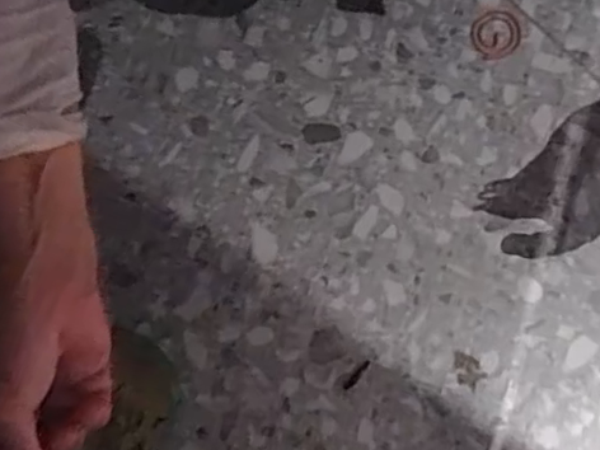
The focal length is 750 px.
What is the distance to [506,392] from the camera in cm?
49.5

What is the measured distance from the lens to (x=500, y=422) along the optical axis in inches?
19.43

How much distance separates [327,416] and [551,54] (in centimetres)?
29.0

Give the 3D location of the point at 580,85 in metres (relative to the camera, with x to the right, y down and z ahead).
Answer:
(0.196, -0.097, 0.505)

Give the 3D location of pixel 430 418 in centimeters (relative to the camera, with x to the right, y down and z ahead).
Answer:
(8.5, 12.5, 49.7)

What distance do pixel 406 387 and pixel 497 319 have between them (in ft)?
0.246

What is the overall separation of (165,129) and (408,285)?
19.9cm

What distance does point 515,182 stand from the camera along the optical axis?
1.656 ft

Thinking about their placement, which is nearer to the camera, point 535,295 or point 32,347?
point 32,347

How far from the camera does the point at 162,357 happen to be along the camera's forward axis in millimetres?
512

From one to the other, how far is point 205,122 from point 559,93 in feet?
0.817

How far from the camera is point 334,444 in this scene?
0.500 m

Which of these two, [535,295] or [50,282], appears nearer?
[50,282]

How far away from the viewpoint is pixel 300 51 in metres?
0.525

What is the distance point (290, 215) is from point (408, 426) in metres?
0.158

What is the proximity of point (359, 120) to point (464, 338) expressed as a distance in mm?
164

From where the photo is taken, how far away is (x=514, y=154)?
0.506 metres

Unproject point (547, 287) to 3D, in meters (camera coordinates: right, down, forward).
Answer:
(0.165, 0.042, 0.497)

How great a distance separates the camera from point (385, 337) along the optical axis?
50.3 centimetres

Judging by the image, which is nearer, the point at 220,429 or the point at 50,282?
the point at 50,282

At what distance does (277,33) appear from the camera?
52.6 cm
